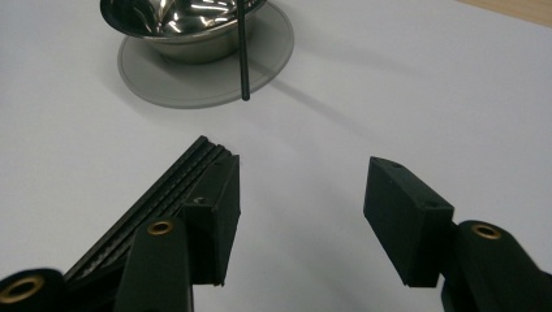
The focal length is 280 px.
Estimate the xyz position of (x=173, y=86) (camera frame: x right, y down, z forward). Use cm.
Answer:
(-8.3, -5.7, 23.0)

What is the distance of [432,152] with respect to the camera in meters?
0.19

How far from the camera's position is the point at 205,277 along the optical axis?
0.07 meters

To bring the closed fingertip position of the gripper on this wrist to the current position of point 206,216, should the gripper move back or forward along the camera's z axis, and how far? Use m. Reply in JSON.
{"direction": "back", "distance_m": 0.044}

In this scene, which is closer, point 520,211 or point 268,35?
point 520,211

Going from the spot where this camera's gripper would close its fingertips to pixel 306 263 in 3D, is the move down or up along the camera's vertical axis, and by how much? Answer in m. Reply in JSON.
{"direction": "down", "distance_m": 0.053}

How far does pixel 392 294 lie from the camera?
0.15 meters

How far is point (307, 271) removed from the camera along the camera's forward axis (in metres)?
0.15

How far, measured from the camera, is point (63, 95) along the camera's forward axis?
238 millimetres

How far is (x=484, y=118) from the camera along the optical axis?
0.20 meters

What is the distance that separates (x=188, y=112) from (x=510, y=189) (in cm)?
22.5

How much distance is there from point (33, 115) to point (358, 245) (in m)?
0.27

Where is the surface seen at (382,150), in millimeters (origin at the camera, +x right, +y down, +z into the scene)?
(72, -4, 192)

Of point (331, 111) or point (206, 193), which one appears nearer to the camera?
point (206, 193)

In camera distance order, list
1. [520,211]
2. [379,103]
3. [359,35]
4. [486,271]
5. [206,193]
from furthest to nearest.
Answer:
[359,35]
[379,103]
[520,211]
[206,193]
[486,271]

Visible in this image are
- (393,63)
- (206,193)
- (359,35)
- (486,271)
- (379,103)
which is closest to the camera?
(486,271)

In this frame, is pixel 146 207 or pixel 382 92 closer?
pixel 146 207

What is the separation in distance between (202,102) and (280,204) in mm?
104

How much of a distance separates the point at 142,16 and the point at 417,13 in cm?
25.4

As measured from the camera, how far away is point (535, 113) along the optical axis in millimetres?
201

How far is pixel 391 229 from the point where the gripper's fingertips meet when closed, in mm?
42

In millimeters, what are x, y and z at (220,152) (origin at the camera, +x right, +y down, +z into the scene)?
(-37, -2, 193)

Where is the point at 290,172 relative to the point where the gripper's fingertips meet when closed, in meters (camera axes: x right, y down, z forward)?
(0.001, 0.004, 0.075)

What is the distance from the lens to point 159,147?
8.03 inches

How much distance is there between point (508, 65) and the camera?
8.93 inches

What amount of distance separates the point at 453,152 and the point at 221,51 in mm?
188

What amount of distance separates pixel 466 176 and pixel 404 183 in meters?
0.13
